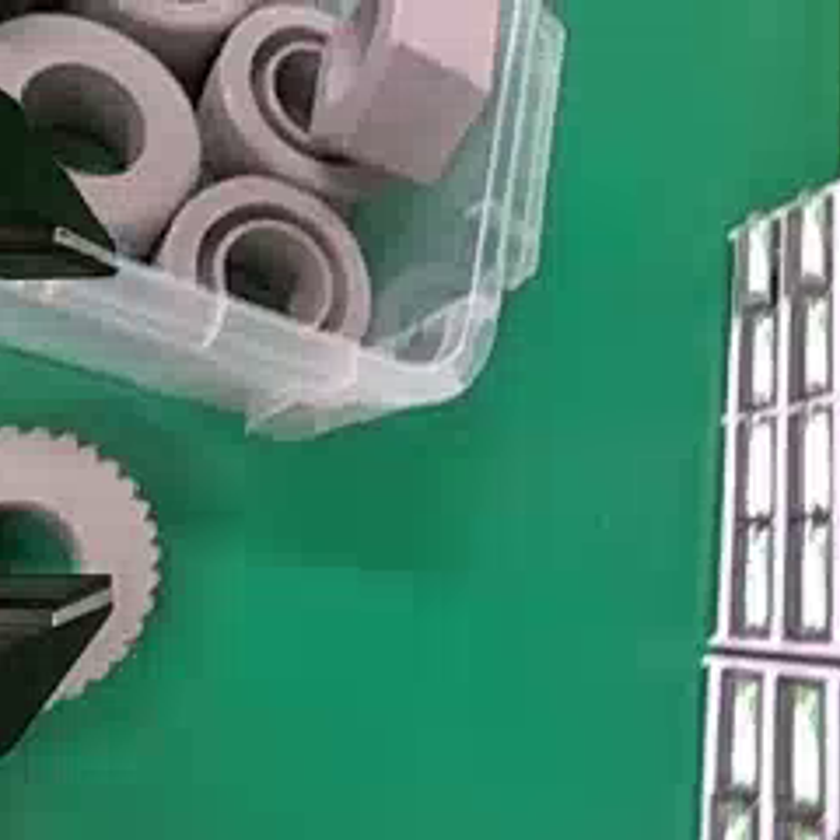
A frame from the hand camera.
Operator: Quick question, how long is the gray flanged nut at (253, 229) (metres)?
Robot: 0.089 metres
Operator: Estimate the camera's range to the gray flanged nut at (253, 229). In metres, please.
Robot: 0.347 metres
